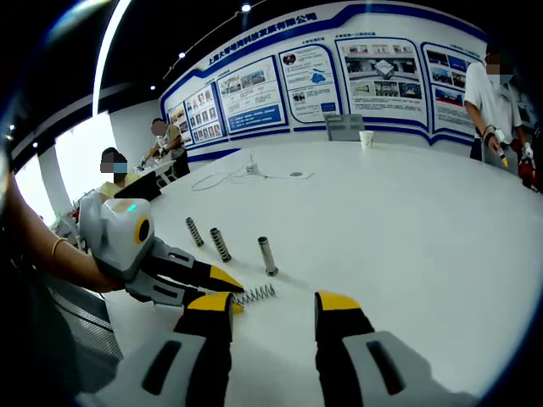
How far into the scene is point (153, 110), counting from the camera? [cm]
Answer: 343.7 centimetres
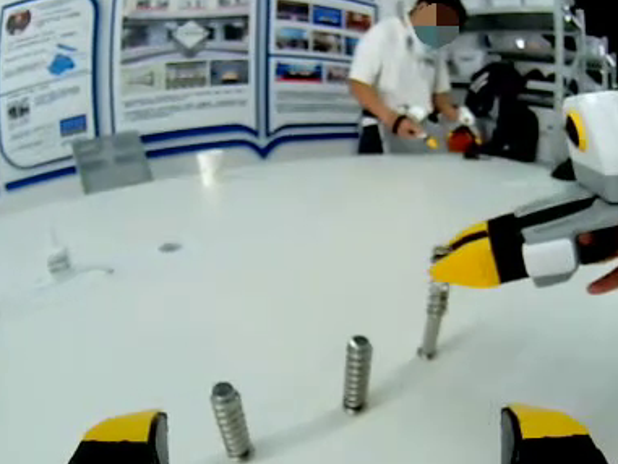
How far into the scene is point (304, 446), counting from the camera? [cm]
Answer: 17.8 centimetres
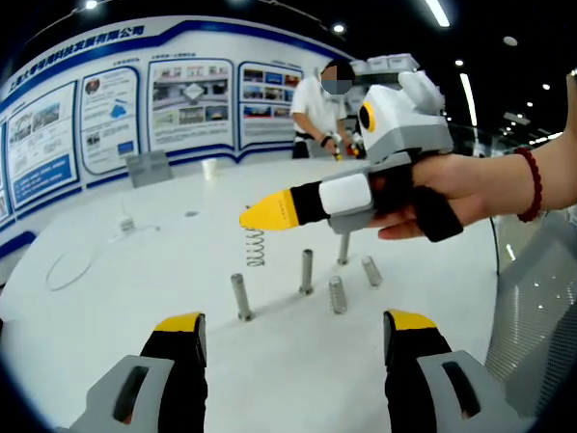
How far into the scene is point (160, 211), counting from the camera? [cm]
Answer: 49.6 centimetres
